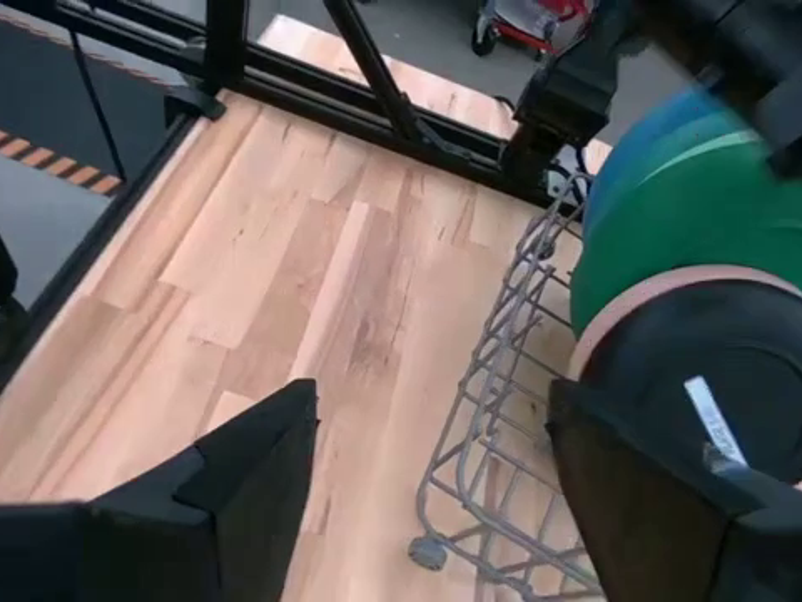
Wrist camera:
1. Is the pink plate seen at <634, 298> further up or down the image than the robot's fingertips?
The pink plate seen at <634, 298> is further up in the image.
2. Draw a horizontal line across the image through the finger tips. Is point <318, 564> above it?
No.
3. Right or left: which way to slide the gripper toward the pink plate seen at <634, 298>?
Right, as far as I can tell.
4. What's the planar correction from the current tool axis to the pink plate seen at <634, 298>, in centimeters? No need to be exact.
Shift 17 centimeters to the right and 8 centimeters down.
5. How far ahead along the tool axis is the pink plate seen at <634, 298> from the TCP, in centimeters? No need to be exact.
27 centimeters from the fingertips.
